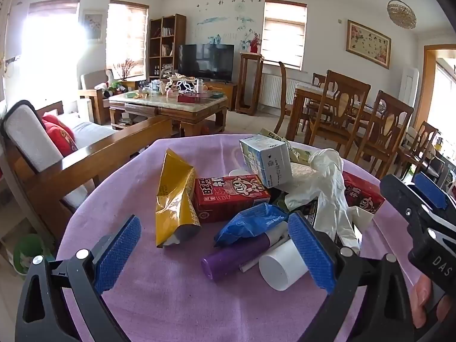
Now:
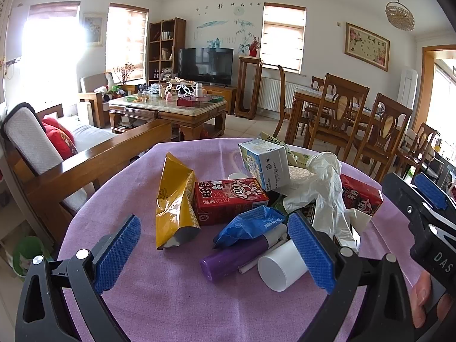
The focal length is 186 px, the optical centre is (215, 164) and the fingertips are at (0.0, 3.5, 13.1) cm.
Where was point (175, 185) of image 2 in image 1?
[176, 181]
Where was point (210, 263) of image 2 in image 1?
[211, 261]
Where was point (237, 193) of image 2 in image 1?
[238, 190]
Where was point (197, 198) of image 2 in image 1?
[197, 195]
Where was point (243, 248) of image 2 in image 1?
[244, 246]
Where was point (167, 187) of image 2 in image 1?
[167, 183]
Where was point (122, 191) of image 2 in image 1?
[122, 187]
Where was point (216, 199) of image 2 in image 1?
[216, 196]
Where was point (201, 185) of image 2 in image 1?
[201, 182]
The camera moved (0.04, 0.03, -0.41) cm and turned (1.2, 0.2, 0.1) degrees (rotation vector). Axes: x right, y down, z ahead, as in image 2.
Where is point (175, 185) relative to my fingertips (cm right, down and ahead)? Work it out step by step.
Same point in image 1: (176, 181)
Lens distortion: small
With the camera's turn undone = (176, 181) rotated by (-1.2, -0.2, -0.1) degrees = (175, 185)
Shift in x = 175 - 175 = 0 px, too small to triangulate
Depth by eye ≈ 23.9 cm
Right of the camera = (x - centre x) × depth / focal length = (175 - 215) × 23.9 / 186 = -5.1 cm
Down from the camera = (y - centre y) × depth / focal length = (185 - 164) × 23.9 / 186 = 2.7 cm
Offset = (right, down, depth) - fingertips = (-5.1, 2.7, 23.9) - (0.0, 3.5, 13.1) = (-5.1, -0.8, 10.8) cm
Between the fingers? no
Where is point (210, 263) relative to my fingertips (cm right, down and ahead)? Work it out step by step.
Same point in image 1: (211, 261)
Lens distortion: too large to triangulate
Depth by eye ≈ 16.8 cm
Right of the camera ≈ -0.4 cm
Down from the camera ≈ 10.0 cm
Offset = (right, down, depth) - fingertips = (-0.4, 10.0, 16.8) - (0.0, 3.5, 13.1) = (-0.4, 6.5, 3.7) cm
Between the fingers? no
